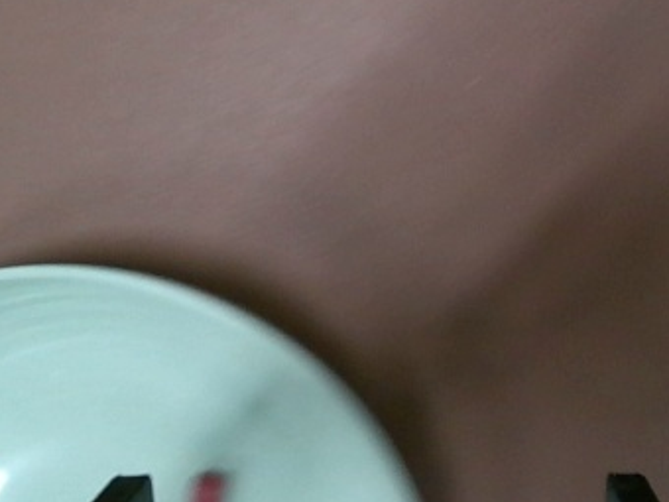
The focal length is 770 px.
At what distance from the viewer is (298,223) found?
0.23 metres

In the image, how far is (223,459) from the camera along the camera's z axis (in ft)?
0.78

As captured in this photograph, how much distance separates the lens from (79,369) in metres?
0.24

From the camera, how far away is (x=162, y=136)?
226 millimetres

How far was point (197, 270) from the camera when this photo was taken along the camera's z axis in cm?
23.3

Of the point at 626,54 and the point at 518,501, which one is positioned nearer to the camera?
the point at 626,54

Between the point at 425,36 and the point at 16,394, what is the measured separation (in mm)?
160

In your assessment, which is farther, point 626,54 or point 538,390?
point 538,390

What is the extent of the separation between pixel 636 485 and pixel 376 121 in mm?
121

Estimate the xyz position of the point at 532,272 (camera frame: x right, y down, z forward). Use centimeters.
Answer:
(5.8, 0.6, 22.1)

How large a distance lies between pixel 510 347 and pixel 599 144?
0.07m

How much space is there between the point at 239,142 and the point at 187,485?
0.341 ft

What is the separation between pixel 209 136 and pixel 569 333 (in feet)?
0.40

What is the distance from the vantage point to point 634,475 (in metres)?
0.14

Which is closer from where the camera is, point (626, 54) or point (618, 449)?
point (626, 54)

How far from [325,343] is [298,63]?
0.08m

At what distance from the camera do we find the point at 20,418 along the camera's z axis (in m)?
0.24

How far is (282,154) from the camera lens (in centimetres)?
22.2

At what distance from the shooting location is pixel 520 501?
9.28 inches

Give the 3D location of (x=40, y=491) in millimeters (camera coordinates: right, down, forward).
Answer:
(-88, 72, 247)

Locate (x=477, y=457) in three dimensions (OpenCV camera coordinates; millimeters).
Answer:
(44, 63, 235)
